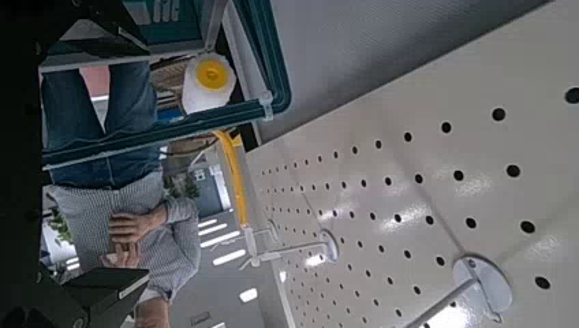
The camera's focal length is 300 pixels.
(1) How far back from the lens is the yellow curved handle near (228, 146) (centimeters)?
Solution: 29.2 cm
